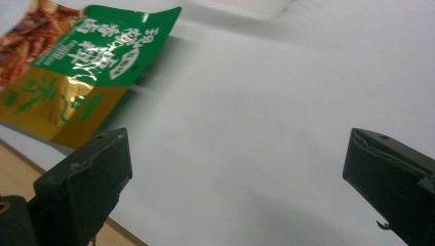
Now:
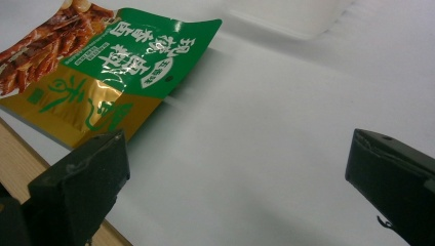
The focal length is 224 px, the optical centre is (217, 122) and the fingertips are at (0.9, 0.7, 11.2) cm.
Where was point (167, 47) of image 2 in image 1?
[133, 39]
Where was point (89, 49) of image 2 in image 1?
[58, 48]
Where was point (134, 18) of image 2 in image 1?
[100, 15]
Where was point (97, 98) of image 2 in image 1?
[70, 94]
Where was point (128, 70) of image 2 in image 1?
[98, 64]
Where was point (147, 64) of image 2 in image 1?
[115, 57]
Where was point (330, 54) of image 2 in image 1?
[290, 31]
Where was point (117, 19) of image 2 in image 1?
[83, 17]
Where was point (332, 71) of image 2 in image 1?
[291, 47]
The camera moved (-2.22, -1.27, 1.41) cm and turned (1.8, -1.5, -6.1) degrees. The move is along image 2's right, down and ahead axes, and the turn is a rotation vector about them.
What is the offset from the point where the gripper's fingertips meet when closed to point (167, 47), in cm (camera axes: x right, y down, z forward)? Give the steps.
Same point in image 1: (133, 39)
Lens distortion: small
Without the rotation = (133, 39) rotated by (-1.8, 1.5, 6.1) degrees = (149, 40)
Shift in x = 149 - 167 = -18 px
Pixels from centre = 149 - 217 = -68 px
Depth = (focal length · move right - pixels from centre · move ahead) / shift = (224 · (-2.22) - (-68) · 1.41) / (-18) = (-497.28 - (-95.88)) / (-18) = -401.4 / (-18) = 22.3 cm
Right of the camera = (x - centre x) · depth / focal length = (167 - 217) · 22.3 / 224 = -5.0 cm
Down from the camera = (y - centre y) · depth / focal length = (47 - 122) · 22.3 / 224 = -7.5 cm
From the fingertips = (right, down, depth) - fingertips = (-5.0, -7.5, 22.3) - (0.9, 0.7, 11.2) = (-5.9, -8.2, 11.1) cm
Between the fingers? no
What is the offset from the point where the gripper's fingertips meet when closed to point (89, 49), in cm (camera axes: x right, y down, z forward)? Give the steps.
Same point in image 1: (58, 48)
Lens distortion: small
Without the rotation = (58, 48) rotated by (-1.8, 1.5, 6.1) degrees = (76, 41)
Shift in x = 76 - 89 = -13 px
Pixels from centre = 76 - 217 = -141 px
Depth = (focal length · move right - pixels from centre · move ahead) / shift = (224 · (-2.22) - (-141) · 1.41) / (-13) = (-497.28 - (-198.81)) / (-13) = -298.47 / (-13) = 23.0 cm
Right of the camera ≈ -13.3 cm
Down from the camera ≈ -7.6 cm
From the fingertips = (right, down, depth) - fingertips = (-13.3, -7.6, 23.0) - (0.9, 0.7, 11.2) = (-14.2, -8.3, 11.8) cm
Between the fingers? no
